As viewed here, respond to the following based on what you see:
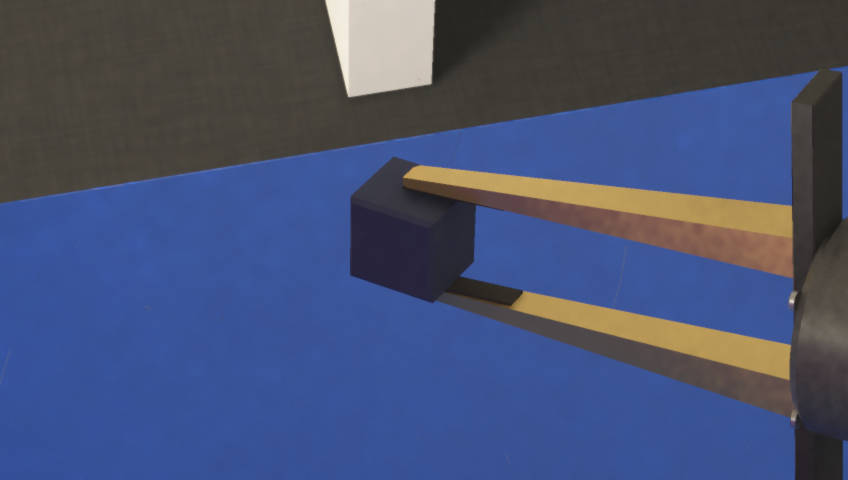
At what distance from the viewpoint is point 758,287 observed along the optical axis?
2.898 feet

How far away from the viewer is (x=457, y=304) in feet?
2.491

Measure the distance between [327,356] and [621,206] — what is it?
176mm

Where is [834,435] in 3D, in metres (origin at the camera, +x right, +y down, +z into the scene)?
(0.100, 0.047, 0.696)

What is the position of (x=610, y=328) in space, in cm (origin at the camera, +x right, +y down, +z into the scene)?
(4.8, 2.3, 73.8)

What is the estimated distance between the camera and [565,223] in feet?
2.381

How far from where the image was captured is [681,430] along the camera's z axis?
856 millimetres

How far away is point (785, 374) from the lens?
0.714 metres

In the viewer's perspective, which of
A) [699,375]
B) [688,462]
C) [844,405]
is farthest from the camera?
[688,462]

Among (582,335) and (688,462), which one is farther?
(688,462)

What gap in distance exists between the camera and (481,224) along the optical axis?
0.893 metres

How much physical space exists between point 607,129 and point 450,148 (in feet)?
0.167

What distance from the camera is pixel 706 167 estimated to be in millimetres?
906

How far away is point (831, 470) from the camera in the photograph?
2.394ft

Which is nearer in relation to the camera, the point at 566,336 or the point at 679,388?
the point at 566,336

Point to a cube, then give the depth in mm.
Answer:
(408,235), 744 mm
